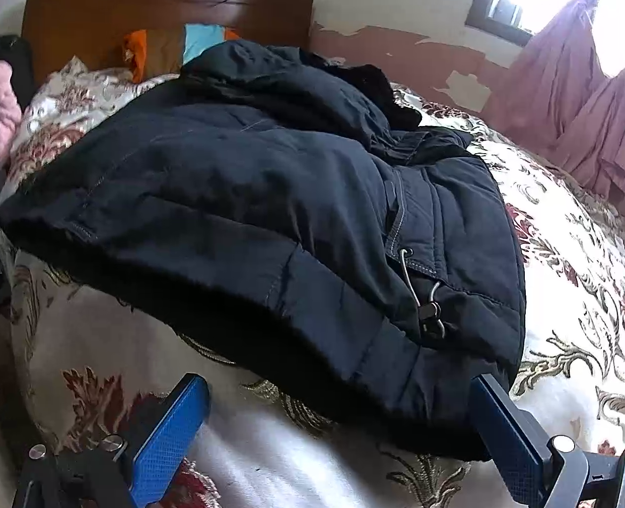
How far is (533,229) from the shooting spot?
252 millimetres

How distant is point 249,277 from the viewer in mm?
114

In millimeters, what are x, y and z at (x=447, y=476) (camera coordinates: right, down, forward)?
(61, 100, 105)

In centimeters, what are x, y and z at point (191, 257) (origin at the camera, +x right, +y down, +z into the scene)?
(-5.0, 0.1, 12.1)

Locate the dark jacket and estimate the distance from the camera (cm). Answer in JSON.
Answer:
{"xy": [258, 211], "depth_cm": 14.1}

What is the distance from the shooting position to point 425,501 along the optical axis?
0.313 ft

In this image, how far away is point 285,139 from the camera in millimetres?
215

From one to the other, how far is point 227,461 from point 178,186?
0.130 metres

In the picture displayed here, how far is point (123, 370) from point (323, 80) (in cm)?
41.9

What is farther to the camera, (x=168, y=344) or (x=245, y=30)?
(x=245, y=30)

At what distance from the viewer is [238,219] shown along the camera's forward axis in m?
0.139

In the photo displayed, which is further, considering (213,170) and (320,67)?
(320,67)

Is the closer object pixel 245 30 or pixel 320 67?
pixel 320 67

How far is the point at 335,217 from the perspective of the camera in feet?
0.474

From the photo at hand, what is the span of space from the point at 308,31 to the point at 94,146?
171.9 centimetres

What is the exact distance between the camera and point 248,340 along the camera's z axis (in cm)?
12.5

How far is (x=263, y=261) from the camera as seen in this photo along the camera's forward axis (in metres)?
0.121

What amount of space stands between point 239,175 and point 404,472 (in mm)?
166
